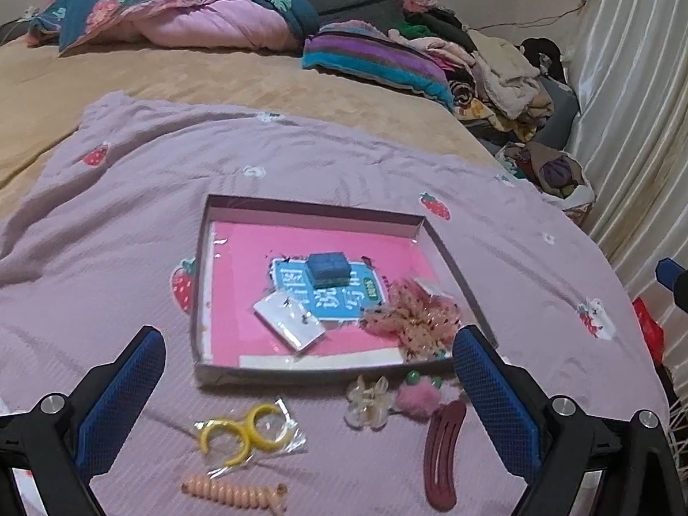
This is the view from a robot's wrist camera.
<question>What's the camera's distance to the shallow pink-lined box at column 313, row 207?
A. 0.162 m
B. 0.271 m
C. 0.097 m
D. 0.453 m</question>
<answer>D. 0.453 m</answer>
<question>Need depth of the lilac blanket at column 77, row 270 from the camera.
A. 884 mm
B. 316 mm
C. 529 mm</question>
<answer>B. 316 mm</answer>
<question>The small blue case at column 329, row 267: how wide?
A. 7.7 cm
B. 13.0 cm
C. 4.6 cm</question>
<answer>C. 4.6 cm</answer>
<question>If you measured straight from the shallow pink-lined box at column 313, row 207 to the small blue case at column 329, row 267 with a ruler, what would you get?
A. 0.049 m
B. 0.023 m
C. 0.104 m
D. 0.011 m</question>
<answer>C. 0.104 m</answer>
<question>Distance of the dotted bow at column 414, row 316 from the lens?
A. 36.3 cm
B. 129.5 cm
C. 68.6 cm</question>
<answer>A. 36.3 cm</answer>
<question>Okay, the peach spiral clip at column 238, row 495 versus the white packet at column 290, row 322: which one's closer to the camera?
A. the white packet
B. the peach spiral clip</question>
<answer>B. the peach spiral clip</answer>
